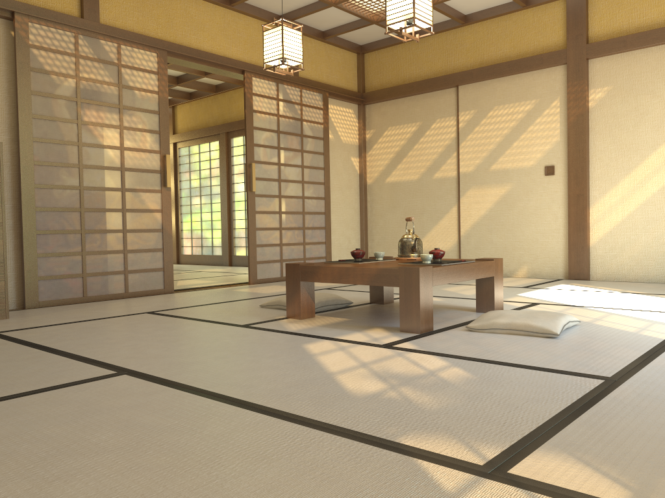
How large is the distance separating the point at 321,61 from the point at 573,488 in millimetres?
6571

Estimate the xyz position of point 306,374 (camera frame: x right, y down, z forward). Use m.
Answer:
(-0.10, 0.48, 2.21)

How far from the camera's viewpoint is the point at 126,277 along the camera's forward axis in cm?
506

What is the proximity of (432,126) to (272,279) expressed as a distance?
8.89ft

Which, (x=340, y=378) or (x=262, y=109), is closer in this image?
(x=340, y=378)

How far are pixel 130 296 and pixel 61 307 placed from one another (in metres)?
0.69

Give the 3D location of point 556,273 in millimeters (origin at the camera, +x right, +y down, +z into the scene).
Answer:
(2364, 264, 6087)

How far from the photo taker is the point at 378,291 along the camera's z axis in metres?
4.26

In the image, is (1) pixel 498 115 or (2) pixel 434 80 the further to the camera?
(2) pixel 434 80

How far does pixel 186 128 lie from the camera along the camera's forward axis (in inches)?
407

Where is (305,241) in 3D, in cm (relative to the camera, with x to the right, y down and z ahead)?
(-32, -9, 677)

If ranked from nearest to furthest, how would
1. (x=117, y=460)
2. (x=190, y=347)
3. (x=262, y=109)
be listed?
1. (x=117, y=460)
2. (x=190, y=347)
3. (x=262, y=109)

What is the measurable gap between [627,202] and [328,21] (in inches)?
150

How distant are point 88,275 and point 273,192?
2256mm

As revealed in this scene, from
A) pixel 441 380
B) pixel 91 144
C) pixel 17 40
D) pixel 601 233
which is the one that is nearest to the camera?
pixel 441 380

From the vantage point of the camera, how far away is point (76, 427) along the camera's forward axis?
1650 mm

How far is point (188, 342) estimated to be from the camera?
2.91m

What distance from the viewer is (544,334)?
284 centimetres

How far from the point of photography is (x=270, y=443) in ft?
4.90

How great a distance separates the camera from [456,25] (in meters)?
6.66

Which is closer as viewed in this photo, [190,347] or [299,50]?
[190,347]

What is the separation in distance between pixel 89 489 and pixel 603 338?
242 cm

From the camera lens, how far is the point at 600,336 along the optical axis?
2.84 metres
